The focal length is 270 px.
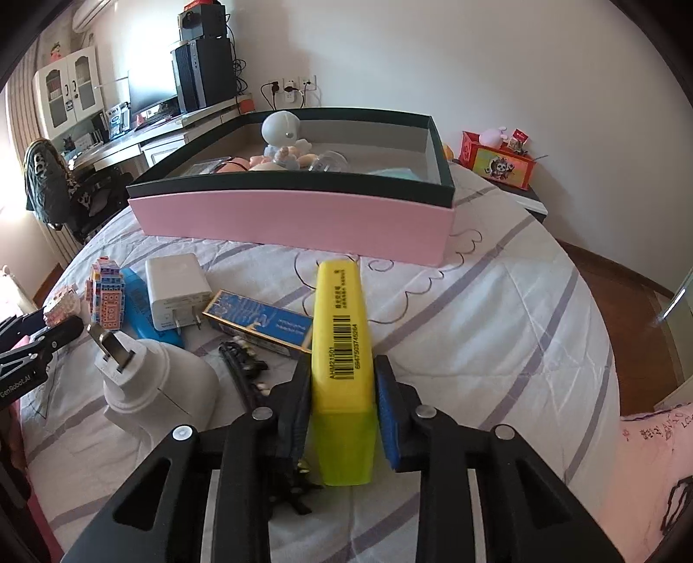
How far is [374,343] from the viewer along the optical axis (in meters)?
0.14

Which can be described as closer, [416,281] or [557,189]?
[416,281]

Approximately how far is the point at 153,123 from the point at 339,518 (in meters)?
1.71

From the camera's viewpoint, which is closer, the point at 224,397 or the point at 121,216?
the point at 224,397

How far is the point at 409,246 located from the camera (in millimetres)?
166

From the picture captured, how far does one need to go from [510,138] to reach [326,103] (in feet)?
3.02

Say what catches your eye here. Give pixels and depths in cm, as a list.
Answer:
- yellow highlighter [342,342]: 10.7 cm

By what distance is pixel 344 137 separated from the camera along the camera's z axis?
324mm

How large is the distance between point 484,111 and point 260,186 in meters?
1.33

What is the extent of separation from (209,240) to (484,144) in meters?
1.19

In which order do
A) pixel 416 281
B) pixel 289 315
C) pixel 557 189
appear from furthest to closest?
pixel 557 189
pixel 416 281
pixel 289 315

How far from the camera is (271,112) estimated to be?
0.31 meters

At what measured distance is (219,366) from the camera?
129 mm

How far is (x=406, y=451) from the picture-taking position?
6.4 cm

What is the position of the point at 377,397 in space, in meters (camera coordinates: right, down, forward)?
(0.013, 0.037, 0.093)

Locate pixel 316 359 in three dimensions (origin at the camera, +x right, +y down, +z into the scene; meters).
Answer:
(-0.010, 0.025, 0.102)

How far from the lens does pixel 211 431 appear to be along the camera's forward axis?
70 mm

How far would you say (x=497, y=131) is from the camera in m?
0.86
